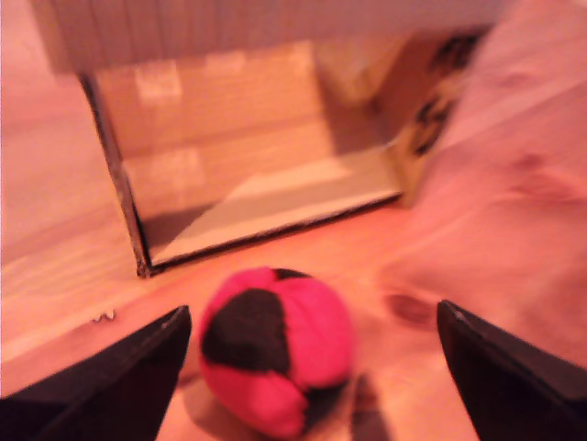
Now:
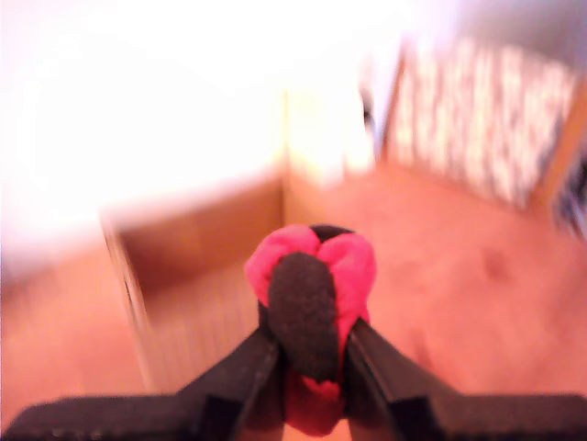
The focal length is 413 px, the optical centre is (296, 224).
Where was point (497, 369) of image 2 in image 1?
out of view
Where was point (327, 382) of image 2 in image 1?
moved
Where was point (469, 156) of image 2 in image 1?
out of view
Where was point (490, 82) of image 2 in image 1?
out of view
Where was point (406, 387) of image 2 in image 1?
on the gripper
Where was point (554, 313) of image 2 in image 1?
out of view
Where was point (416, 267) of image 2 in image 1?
[532, 77]
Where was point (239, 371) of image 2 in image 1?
on the gripper
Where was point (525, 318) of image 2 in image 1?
out of view
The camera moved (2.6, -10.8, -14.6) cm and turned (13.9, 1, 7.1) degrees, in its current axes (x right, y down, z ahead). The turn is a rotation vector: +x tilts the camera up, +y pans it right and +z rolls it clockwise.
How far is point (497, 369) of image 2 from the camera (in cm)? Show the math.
Match in image 1: out of view, so can't triangulate
Estimated depth ≈ 38.8 cm
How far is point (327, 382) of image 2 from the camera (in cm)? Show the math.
Match in image 1: it moved, so can't triangulate
Estimated depth ≈ 9.6 cm
